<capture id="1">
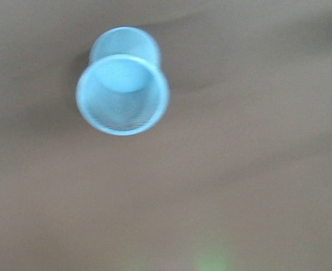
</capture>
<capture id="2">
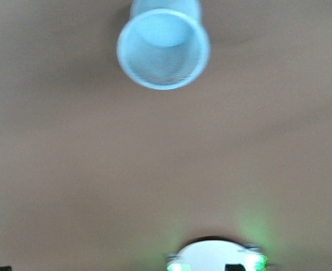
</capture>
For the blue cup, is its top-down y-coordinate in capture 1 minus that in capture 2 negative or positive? positive
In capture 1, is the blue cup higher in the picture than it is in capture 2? no
